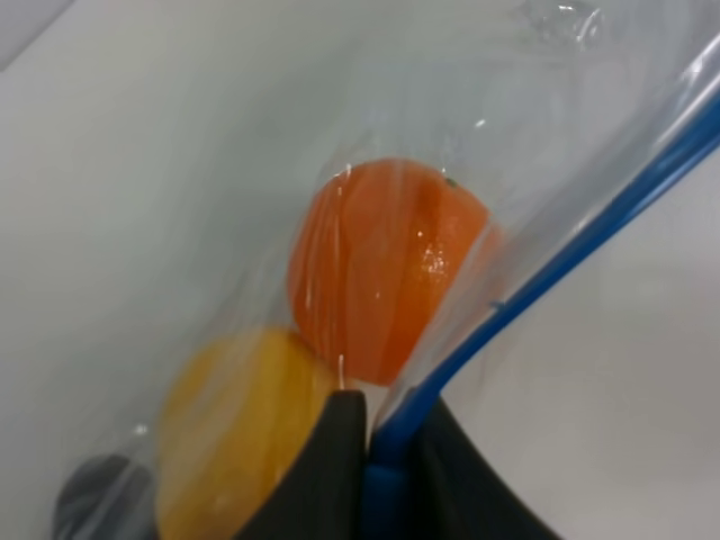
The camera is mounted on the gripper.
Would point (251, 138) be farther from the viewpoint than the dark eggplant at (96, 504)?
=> Yes.
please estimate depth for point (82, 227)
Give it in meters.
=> 0.330 meters.
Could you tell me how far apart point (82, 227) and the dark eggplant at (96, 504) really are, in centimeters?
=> 13.1 centimeters.
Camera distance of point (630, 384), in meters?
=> 0.240 meters.
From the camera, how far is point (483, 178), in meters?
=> 0.287 meters.
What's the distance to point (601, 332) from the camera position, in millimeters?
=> 250 millimeters.
